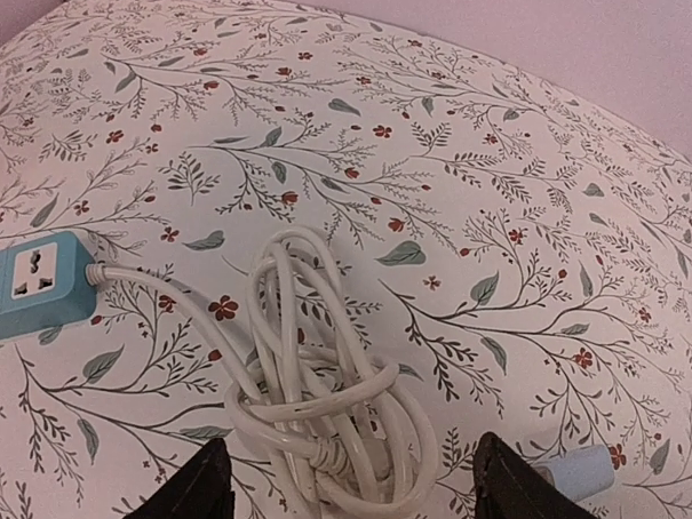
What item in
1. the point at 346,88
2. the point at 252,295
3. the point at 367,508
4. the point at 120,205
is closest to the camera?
the point at 367,508

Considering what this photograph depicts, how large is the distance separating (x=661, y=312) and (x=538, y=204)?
0.153 meters

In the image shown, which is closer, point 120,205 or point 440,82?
point 120,205

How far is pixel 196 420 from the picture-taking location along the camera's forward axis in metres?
0.188

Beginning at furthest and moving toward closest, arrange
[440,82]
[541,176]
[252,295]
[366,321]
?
1. [440,82]
2. [541,176]
3. [366,321]
4. [252,295]

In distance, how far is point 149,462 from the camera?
17.1cm

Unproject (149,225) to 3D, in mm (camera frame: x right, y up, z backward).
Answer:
(-136, 23, -247)

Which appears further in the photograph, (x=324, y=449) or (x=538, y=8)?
(x=538, y=8)

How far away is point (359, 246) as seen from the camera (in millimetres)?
259

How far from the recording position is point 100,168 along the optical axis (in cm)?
26.9

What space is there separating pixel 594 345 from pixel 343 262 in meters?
0.192

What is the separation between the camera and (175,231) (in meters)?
0.247

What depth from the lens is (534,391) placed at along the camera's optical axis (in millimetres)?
219

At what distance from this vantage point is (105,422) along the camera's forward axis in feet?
0.581

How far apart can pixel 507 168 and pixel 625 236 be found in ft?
0.443

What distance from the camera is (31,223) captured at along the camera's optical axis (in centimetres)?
23.4

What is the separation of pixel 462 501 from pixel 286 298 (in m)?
0.147

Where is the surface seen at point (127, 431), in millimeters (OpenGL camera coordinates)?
(-120, -95, -177)

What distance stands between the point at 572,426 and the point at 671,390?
0.118 m

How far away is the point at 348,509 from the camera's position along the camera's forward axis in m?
0.133

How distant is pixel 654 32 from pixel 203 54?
54.1 centimetres

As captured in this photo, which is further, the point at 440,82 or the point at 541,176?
the point at 440,82

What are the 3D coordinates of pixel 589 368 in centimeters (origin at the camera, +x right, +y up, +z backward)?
(17.1, -7.7, -23.1)
